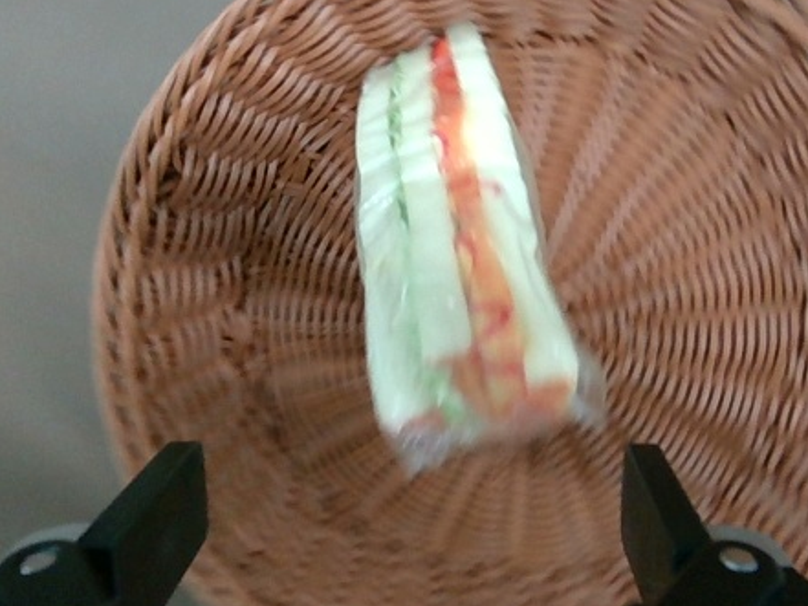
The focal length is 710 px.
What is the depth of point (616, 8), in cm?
24.9
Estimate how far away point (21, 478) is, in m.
0.305
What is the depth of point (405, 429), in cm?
16.0
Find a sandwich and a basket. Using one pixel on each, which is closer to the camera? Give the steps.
Sandwich: pixel (458, 266), depth: about 17.8 cm
Basket: pixel (761, 238), depth: about 27.2 cm
Compare the depths: 17.8 < 27.2
Closer: sandwich
